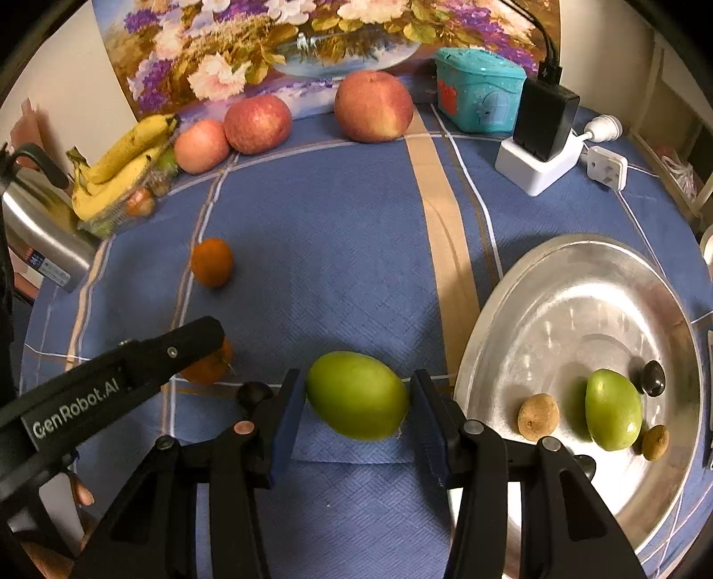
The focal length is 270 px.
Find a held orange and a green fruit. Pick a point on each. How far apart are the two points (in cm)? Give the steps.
Held orange: at (209, 368), depth ~ 13.1 cm
Green fruit: at (357, 395), depth ~ 11.1 cm
Gap in the image plane ~ 8.1 cm
Depth gap = 13.1 - 11.1 = 2.0 cm
Total distance = sqrt(gap in the image plane**2 + depth gap**2) = sqrt(8.1**2 + 2.0**2) = 8.3 cm
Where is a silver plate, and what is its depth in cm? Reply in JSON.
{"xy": [557, 285], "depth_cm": 14.1}
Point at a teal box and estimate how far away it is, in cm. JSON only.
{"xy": [478, 91], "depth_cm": 17.7}
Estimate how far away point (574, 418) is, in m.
0.12
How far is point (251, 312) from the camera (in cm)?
17.8
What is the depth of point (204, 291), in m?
0.19
